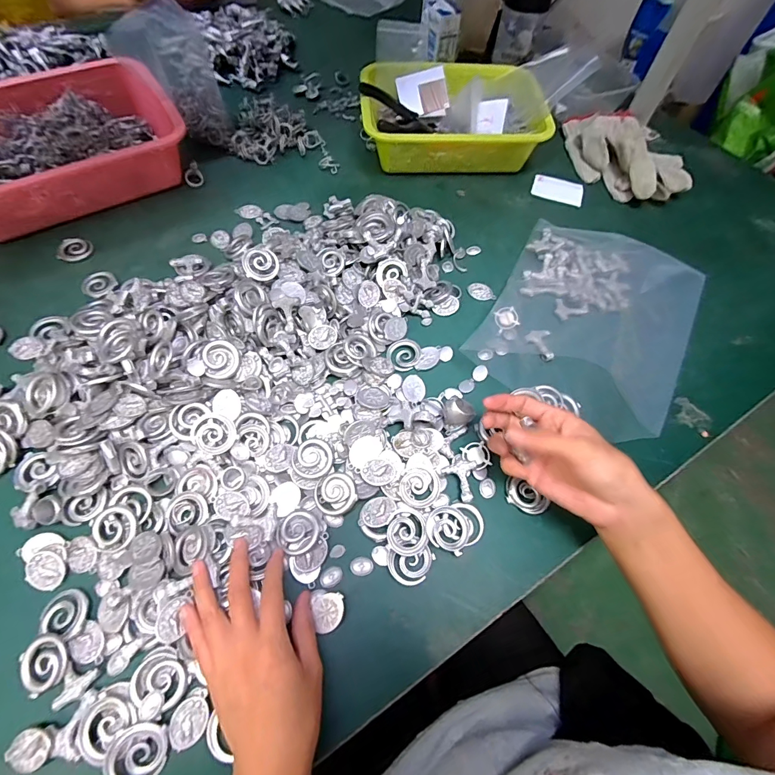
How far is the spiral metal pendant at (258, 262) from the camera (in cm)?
45.6
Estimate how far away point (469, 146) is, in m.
0.58
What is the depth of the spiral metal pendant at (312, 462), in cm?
38.0
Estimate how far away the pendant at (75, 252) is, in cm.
50.8
